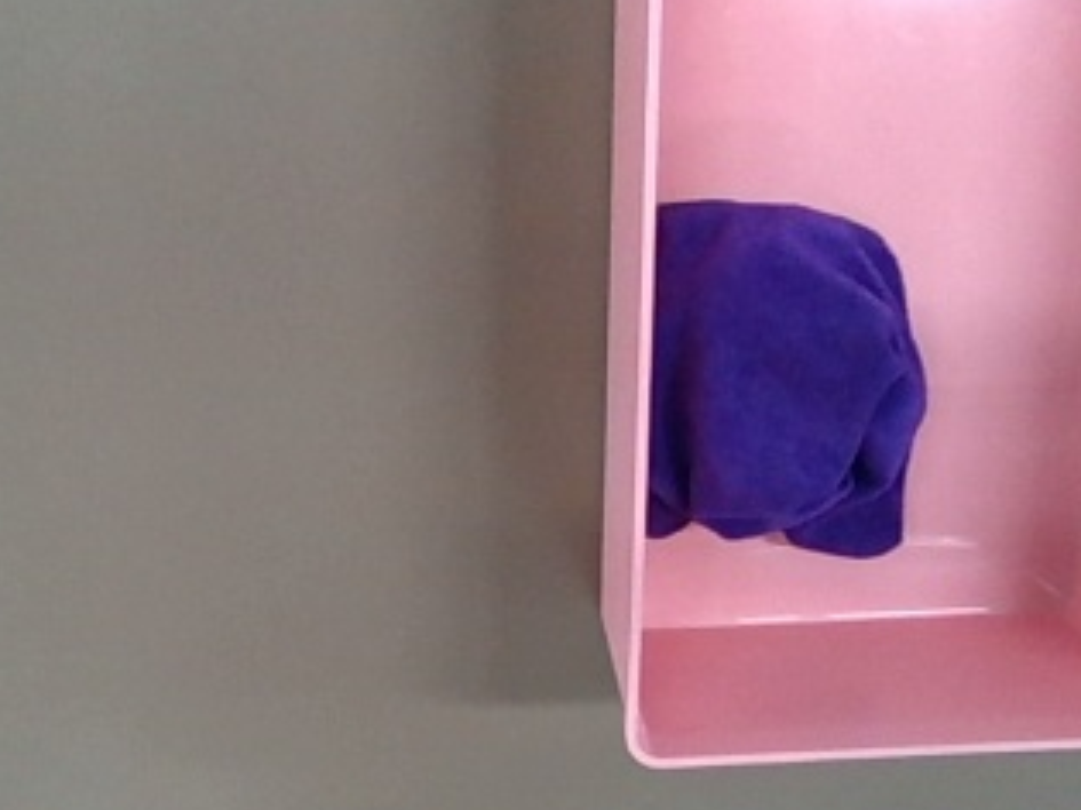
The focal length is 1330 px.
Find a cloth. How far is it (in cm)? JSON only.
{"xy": [784, 355], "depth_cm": 52.5}
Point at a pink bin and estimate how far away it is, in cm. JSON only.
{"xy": [1075, 87], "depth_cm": 54.4}
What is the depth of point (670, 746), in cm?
52.2
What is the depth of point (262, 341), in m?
0.570
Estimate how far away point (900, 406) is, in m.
0.534
